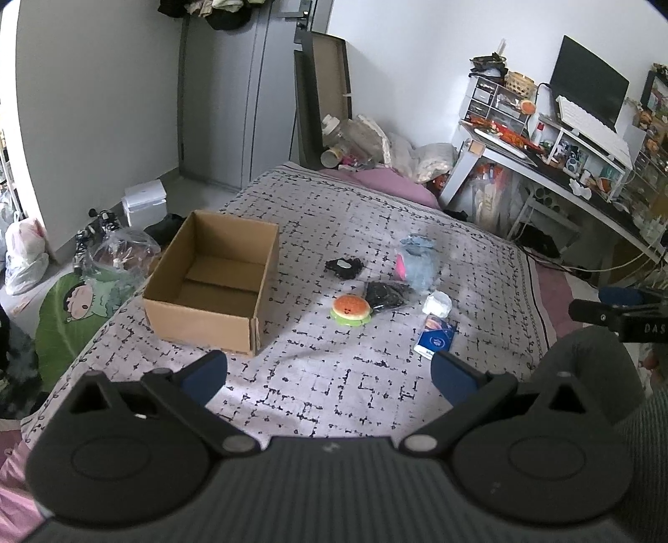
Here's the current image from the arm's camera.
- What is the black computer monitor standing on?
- A white riser on the desk
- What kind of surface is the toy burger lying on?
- It is lying on a bed-like surface covered with a white cloth with a dark, broken-line pattern.
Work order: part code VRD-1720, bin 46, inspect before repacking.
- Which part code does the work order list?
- The work order lists part code VRD-1720.
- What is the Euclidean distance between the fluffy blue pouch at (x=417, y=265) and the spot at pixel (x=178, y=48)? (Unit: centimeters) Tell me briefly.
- Best guess: 160.9 cm.
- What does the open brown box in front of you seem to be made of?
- Cardboard
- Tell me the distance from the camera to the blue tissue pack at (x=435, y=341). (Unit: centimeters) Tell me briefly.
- 45.2 cm from the camera.
